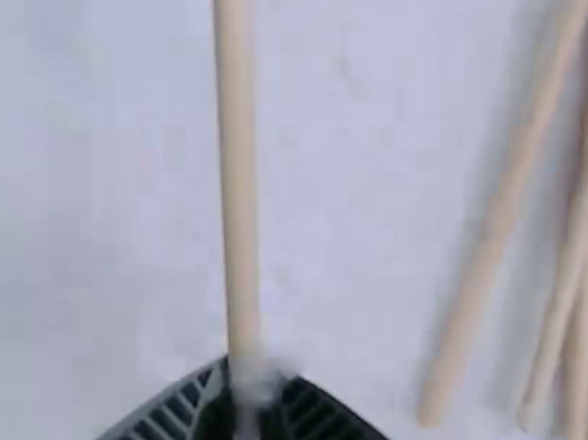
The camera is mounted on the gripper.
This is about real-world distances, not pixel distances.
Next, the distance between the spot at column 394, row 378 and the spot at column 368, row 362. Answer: Roughly 9 mm in a straight line.
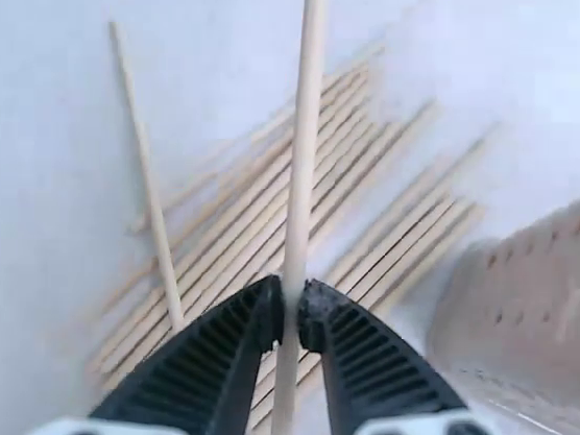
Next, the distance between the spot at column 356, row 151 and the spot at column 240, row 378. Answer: Roughly 148 mm in a straight line.
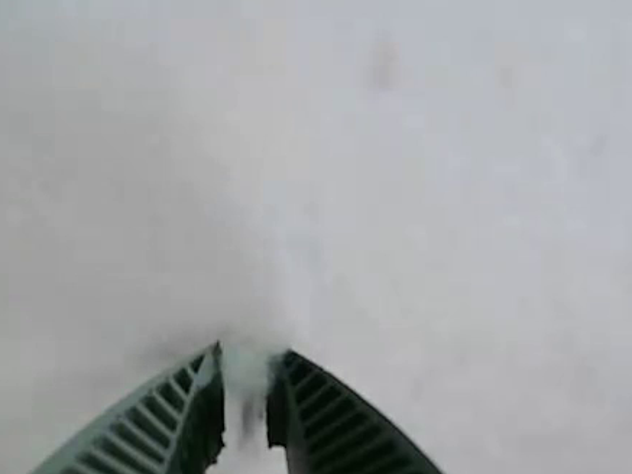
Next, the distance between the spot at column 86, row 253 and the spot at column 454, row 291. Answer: Roughly 71 mm in a straight line.
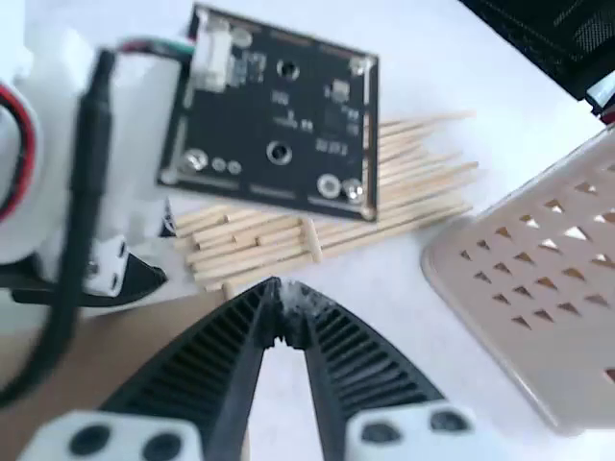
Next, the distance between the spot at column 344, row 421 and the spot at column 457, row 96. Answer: Roughly 333 mm in a straight line.
